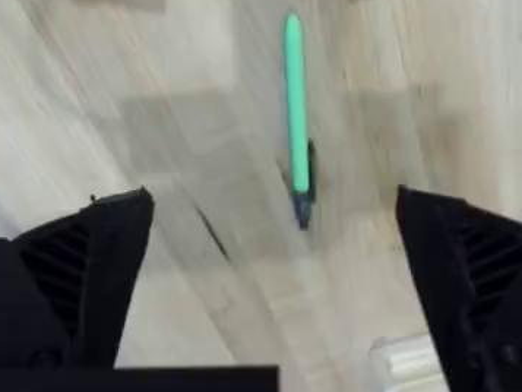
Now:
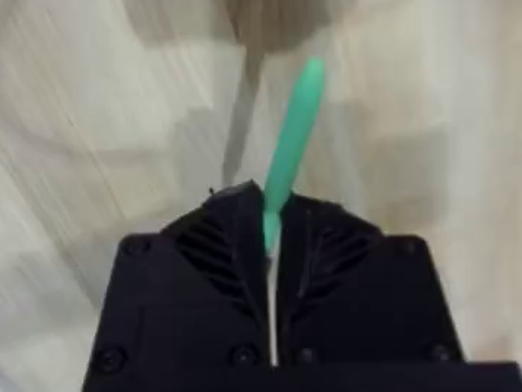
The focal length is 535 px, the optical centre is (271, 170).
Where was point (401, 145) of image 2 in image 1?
[451, 59]
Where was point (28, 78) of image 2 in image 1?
out of view
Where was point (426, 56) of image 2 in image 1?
out of view
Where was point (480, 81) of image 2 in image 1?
out of view
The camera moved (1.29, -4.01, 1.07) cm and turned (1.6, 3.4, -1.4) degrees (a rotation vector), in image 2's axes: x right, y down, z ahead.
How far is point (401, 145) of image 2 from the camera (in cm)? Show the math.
Match in image 1: (451, 59)
Lens distortion: small
With the camera's turn undone = (451, 59) rotated by (-1.6, -3.4, 1.4) degrees = (418, 80)
Parallax in y = 80 - 145 = -65 px
Pixels from centre = 80 - 170 = -90 px
Depth = (focal length * move down - pixels from centre * move ahead) / parallax = (535 * (-4.01) - (-90) * 1.07) / (-65) = (-2145.35 - (-96.3)) / (-65) = -2049.05 / (-65) = 31.5 cm
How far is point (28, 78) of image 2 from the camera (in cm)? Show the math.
Match in image 1: out of view, so can't triangulate
Depth by eye ~ 26.0 cm
